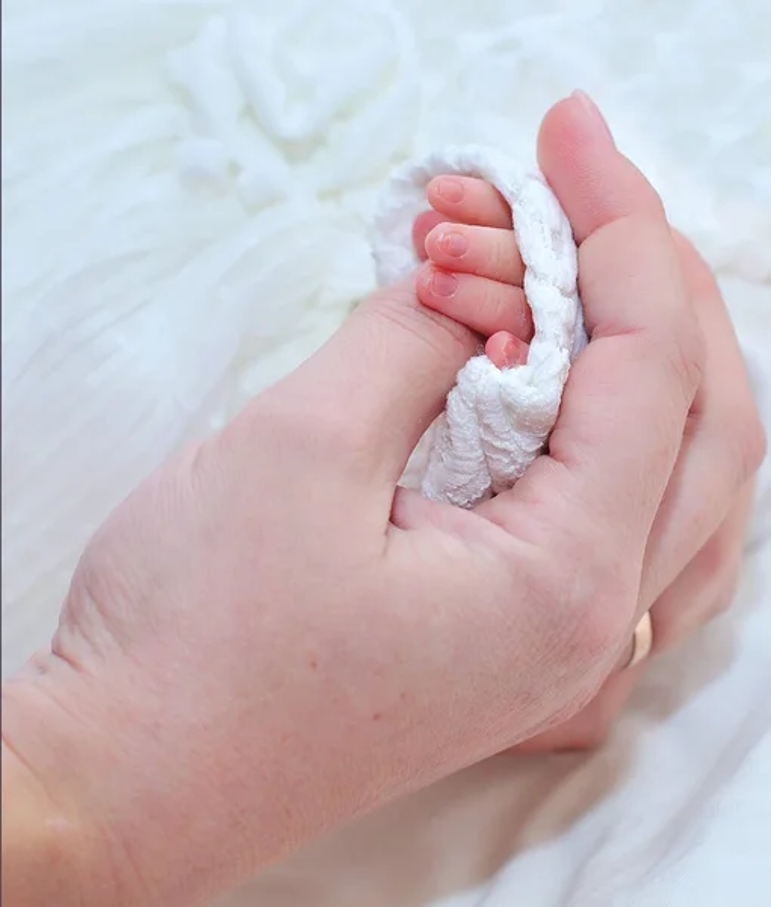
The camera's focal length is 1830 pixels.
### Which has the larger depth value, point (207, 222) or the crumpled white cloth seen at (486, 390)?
Point (207, 222)

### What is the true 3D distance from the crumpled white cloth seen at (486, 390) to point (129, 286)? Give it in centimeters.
12.2 cm

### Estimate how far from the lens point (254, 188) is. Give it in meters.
0.403 m

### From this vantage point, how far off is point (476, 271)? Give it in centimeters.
32.3 cm

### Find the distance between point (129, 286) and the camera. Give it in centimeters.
39.9 cm

